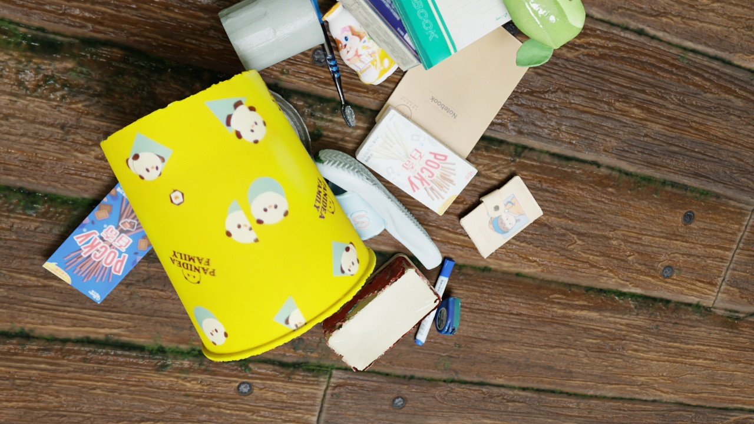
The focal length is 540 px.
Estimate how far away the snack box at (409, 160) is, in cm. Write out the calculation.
Edge pixels: (371, 130), (460, 193)
Real size ≈ 15.3 cm
Size in pixels = √((460 - 371)² + (193 - 130)²) = 109 px
Depth = focal length × real size / size in pixels = 540 × 15.3 / 109 = 75.8 cm
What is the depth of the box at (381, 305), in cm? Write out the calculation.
Edge pixels: (335, 352), (422, 274)
Real size ≈ 17.3 cm
Size in pixels = √((422 - 335)² + (352 - 274)²) = 117 px
Depth = focal length × real size / size in pixels = 540 × 17.3 / 117 = 79.8 cm
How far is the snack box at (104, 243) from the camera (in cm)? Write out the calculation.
Edge pixels: (120, 184), (44, 267)
Real size ≈ 14.7 cm
Size in pixels = √((120 - 44)² + (267 - 184)²) = 113 px
Depth = focal length × real size / size in pixels = 540 × 14.7 / 113 = 70.2 cm
